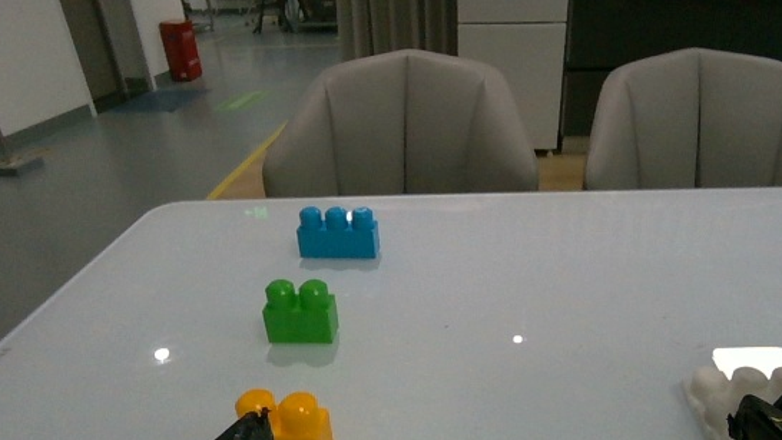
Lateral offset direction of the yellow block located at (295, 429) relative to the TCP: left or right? left
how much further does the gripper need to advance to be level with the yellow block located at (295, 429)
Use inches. 8.4
